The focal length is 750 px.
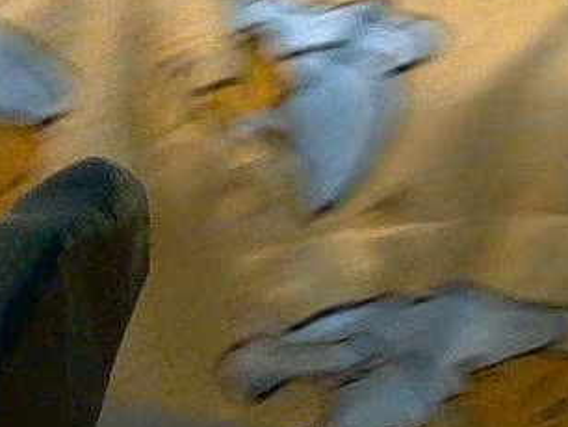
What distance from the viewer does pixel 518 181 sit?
484 millimetres

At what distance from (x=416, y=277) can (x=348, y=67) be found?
148 millimetres

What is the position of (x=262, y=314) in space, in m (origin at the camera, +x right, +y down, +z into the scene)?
(-0.013, 0.064, 0.492)

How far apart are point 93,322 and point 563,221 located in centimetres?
45.7

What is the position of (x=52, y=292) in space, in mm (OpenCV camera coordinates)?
(-21, 7, 73)

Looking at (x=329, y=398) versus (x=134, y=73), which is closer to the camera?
(x=134, y=73)

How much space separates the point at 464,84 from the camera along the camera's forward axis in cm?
46.9

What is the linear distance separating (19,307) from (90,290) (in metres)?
0.015

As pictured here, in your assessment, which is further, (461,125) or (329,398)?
(329,398)

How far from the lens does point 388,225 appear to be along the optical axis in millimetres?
495

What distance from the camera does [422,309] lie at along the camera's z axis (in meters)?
0.519

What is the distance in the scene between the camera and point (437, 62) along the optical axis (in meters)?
0.475

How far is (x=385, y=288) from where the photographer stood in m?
0.508

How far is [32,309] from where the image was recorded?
69 mm

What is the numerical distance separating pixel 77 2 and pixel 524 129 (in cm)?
30.3

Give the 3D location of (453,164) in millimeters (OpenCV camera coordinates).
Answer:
(110, -32, 481)

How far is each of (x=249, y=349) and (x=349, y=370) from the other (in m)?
0.075

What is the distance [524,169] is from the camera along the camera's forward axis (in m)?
0.482

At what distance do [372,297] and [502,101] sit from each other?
156mm

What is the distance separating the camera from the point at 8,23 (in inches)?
19.71

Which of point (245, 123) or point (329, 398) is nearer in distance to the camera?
point (245, 123)
